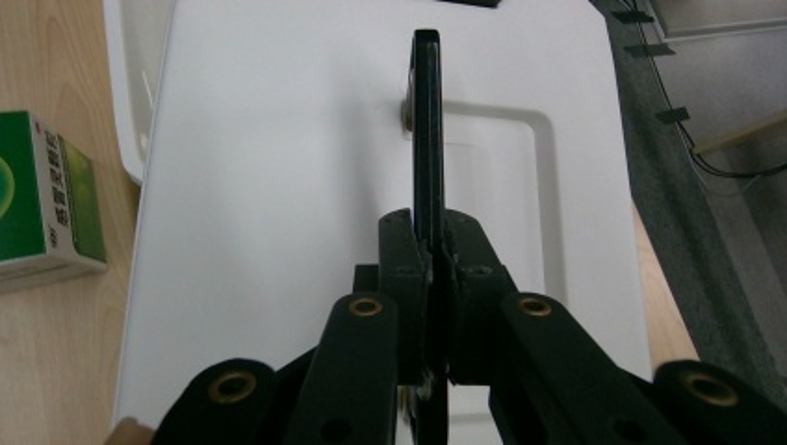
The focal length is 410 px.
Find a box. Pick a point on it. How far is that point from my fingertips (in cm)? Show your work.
Where the fingertips would meet: at (424, 245), depth ≈ 11.2 cm
Box: at (51, 221), depth ≈ 22.2 cm
Ahead = object depth − fingertip depth = 22.2 − 11.2 = 11.0 cm
Right of the fingertips ≈ -19.9 cm
Down from the fingertips ≈ -0.7 cm
Distance = √(ahead² + right² + down²) = √(11.0² + (-19.9)² + (-0.7)²) = 22.7 cm
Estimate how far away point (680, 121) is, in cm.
132.9
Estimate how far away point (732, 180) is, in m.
1.323
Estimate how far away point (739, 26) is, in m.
1.506
